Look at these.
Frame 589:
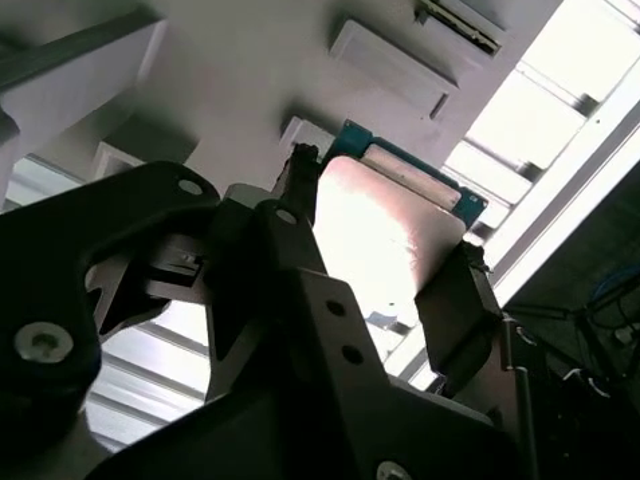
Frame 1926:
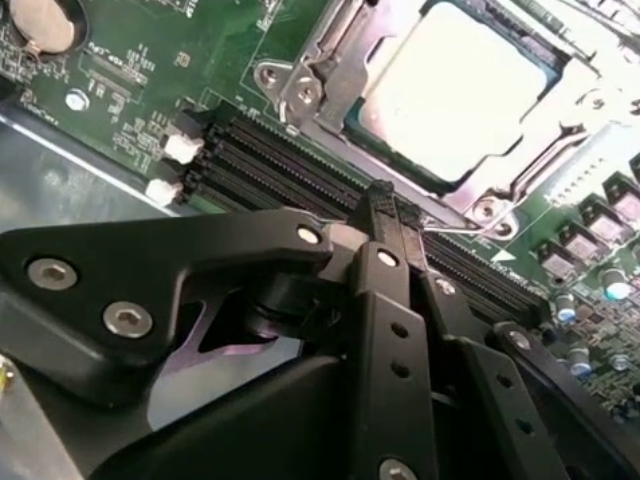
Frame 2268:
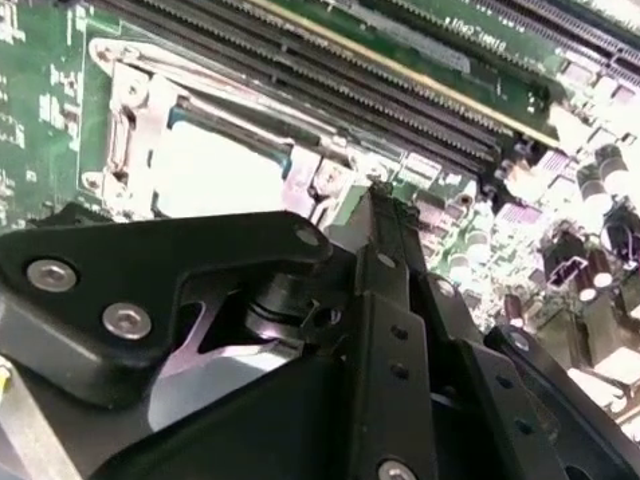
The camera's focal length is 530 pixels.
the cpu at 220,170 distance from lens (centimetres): 18.2
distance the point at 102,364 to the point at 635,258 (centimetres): 15.3
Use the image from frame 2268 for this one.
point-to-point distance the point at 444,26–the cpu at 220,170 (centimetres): 8.4
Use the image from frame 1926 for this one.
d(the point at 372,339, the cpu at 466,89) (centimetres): 9.3
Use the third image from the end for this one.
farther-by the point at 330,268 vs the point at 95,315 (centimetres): 5.7
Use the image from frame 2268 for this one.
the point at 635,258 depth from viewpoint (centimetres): 15.7
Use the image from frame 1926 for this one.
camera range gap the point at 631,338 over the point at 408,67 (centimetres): 5.5
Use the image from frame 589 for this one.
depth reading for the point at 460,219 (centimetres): 14.1
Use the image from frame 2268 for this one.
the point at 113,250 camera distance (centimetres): 8.3
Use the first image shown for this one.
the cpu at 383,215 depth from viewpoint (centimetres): 14.0
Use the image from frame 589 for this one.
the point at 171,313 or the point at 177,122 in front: point at 177,122
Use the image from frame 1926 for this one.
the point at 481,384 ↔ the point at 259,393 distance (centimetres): 3.7
